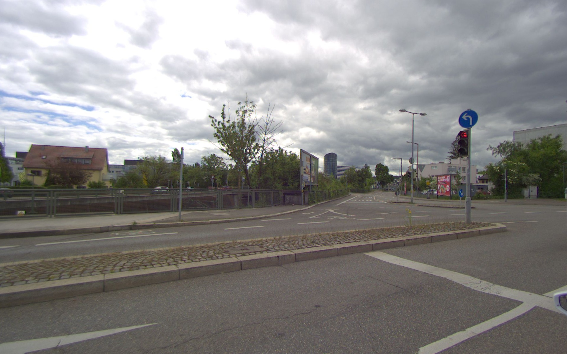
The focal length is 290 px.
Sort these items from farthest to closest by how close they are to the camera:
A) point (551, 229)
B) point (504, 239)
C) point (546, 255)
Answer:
point (551, 229)
point (504, 239)
point (546, 255)

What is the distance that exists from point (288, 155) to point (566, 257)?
18.4 metres

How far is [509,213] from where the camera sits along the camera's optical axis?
570 inches

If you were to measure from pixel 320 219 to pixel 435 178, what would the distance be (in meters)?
35.1

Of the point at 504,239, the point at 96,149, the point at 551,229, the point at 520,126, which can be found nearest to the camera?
the point at 504,239

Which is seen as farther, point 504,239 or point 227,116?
point 227,116

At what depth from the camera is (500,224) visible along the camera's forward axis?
34.2ft

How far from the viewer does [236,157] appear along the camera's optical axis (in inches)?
767

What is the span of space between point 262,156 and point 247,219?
9.67 m

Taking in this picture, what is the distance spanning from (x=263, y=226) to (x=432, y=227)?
17.6 feet

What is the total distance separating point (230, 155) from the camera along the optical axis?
1935 cm

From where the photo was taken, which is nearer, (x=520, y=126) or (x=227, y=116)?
(x=227, y=116)

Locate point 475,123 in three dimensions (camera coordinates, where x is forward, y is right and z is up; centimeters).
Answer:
(957, 625, 176)

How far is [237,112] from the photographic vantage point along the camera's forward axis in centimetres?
1709

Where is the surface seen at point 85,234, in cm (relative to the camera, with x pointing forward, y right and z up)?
(874, -602, -161)

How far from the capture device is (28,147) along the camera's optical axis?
2445 inches

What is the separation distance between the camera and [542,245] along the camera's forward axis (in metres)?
7.06

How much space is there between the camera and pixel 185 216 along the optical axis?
11986 millimetres

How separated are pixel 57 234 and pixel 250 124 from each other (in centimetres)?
1083

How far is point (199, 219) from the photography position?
1154 centimetres

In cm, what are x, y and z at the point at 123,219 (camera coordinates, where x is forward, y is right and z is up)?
(1080, -603, -146)

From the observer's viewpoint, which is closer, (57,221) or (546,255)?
(546,255)

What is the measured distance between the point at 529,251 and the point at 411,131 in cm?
2253
